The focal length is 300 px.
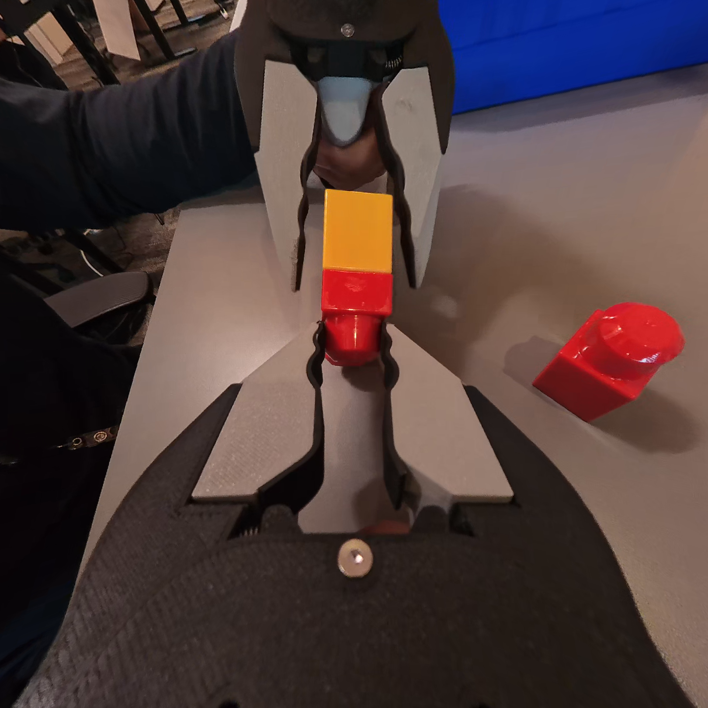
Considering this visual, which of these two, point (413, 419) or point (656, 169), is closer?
point (413, 419)

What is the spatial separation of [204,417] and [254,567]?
0.045m

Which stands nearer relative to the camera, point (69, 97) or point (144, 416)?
point (144, 416)

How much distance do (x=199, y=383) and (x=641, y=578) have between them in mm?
249

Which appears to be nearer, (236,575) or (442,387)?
(236,575)

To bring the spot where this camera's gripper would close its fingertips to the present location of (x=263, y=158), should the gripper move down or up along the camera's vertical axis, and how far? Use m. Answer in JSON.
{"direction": "up", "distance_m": 0.076}

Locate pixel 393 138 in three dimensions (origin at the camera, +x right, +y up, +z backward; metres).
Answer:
(0.019, 0.103, -0.142)

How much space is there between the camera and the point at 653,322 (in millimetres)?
111

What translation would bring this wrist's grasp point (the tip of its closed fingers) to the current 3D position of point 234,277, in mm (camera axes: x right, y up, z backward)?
(-99, 49, -96)

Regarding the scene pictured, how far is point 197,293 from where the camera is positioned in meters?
0.248

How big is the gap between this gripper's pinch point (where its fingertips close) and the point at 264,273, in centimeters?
12.8

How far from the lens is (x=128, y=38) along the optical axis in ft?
8.981

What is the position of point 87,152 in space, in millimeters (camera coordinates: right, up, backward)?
(-242, 183, -270)

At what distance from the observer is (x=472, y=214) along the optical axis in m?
0.231

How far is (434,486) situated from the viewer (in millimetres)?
65

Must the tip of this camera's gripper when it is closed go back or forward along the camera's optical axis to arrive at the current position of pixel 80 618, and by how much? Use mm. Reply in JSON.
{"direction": "back", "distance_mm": 107}

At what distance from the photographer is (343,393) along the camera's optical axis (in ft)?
0.598

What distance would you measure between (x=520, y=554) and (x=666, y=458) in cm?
14.2

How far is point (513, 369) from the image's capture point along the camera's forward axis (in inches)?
6.69

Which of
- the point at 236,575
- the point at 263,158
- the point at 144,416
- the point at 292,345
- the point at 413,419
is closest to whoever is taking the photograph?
the point at 236,575

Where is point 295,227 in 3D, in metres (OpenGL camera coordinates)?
(-0.027, 0.060, -0.140)

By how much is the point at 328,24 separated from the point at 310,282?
5.34 inches

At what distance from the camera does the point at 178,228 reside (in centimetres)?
29.6

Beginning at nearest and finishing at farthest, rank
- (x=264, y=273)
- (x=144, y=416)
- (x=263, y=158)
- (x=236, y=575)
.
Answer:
(x=236, y=575), (x=263, y=158), (x=144, y=416), (x=264, y=273)

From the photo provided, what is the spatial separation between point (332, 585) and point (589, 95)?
1.366 feet

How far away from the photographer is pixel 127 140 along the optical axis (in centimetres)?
25.8

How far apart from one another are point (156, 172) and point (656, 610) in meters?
0.435
